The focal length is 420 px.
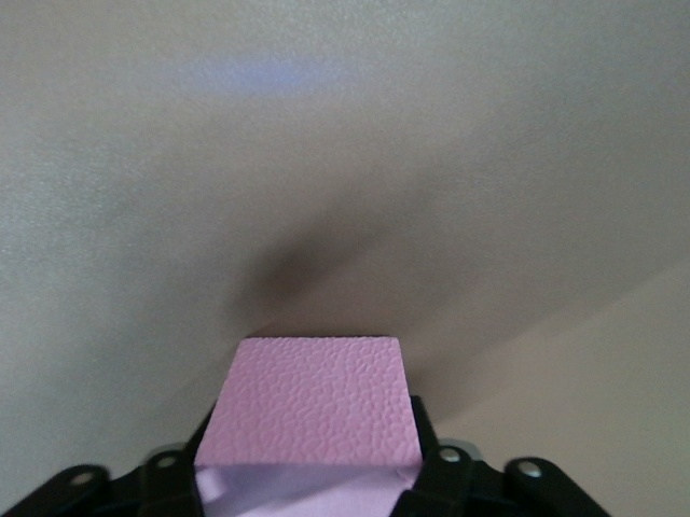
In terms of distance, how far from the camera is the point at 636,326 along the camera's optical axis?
17.5 cm

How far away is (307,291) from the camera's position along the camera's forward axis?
0.497 ft

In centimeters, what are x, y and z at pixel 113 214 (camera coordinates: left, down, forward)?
(7.6, -1.5, 13.4)

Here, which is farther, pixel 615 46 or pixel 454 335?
pixel 454 335

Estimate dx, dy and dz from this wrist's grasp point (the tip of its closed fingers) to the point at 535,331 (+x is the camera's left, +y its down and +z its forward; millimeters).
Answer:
(-88, -31, 6)

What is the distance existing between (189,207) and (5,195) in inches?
2.17

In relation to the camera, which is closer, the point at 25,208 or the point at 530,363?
the point at 25,208

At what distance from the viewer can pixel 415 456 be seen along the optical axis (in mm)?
110

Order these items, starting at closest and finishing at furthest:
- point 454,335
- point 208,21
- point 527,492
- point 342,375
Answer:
1. point 527,492
2. point 208,21
3. point 342,375
4. point 454,335

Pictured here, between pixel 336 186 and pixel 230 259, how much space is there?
4.4 centimetres

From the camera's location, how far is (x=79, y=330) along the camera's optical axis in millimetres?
149

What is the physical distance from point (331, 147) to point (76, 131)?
0.077 metres

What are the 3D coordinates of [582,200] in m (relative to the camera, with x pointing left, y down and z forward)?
(-0.085, -0.021, 0.150)

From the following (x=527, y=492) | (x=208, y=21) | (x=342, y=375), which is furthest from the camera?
(x=342, y=375)

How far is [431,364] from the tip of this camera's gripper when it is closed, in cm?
4.9

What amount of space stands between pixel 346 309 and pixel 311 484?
0.207 feet

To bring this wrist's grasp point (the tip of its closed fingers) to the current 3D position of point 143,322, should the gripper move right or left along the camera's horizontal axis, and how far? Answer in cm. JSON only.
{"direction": "left", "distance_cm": 6.3}

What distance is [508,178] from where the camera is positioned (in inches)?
5.65

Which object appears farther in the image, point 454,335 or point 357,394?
point 454,335

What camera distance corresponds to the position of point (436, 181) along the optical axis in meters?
0.141

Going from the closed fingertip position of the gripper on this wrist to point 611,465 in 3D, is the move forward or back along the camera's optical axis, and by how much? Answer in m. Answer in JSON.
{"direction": "forward", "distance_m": 0.044}

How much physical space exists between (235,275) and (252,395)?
42 mm

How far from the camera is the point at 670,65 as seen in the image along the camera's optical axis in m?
0.134

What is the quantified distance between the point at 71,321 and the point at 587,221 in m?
0.190

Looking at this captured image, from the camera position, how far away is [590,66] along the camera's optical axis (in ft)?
0.432

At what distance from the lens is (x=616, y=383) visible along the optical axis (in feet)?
0.612

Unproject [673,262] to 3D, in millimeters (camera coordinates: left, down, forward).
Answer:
(-129, 1, 164)
